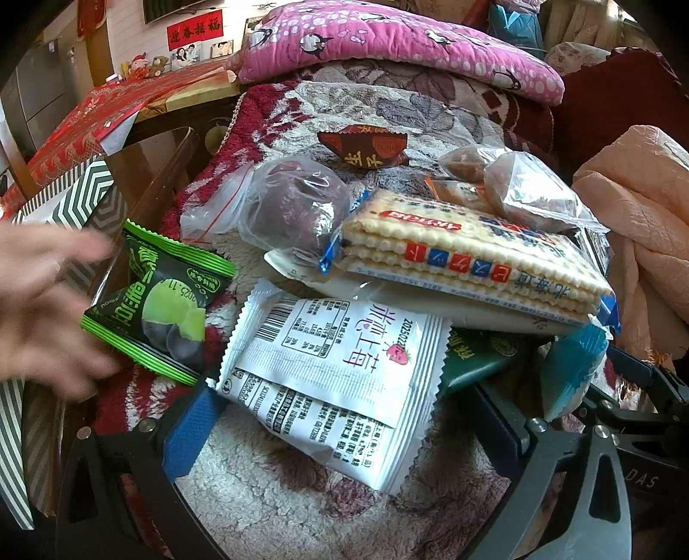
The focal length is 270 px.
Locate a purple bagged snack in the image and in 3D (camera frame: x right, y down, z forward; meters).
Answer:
[297,211], at (-0.018, -0.032, 0.103)

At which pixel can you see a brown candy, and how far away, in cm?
(364, 146), 14.0 cm

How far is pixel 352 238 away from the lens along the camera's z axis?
0.088m

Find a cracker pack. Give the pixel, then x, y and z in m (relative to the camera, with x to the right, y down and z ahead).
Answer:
(465, 254), at (0.040, -0.012, 0.080)

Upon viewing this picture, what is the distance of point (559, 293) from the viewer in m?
0.075

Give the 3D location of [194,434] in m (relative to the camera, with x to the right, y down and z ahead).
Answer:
(-0.052, 0.050, 0.071)

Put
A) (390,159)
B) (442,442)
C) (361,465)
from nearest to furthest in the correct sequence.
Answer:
(361,465), (442,442), (390,159)

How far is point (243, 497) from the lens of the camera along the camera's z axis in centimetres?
7.4

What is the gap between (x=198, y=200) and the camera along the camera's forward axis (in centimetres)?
16.8

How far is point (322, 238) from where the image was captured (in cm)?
9.8

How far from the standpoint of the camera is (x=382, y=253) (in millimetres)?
88

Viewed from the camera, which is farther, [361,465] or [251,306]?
[251,306]

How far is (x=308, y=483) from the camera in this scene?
78mm

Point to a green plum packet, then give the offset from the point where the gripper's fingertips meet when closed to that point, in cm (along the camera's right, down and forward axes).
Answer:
[159, 301], offset (-7.4, -3.0, -4.3)

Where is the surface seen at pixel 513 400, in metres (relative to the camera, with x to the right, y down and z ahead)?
(0.079, 0.051, 0.096)

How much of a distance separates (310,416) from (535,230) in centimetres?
12.5

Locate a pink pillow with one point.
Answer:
(387, 38)

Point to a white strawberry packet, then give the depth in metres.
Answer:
[336, 366], 0.080 metres

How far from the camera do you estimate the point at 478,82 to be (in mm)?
282

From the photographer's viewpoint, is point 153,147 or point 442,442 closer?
point 442,442

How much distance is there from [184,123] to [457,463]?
2.064 ft

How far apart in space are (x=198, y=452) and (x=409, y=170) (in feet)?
0.692

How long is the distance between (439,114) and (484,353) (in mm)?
335
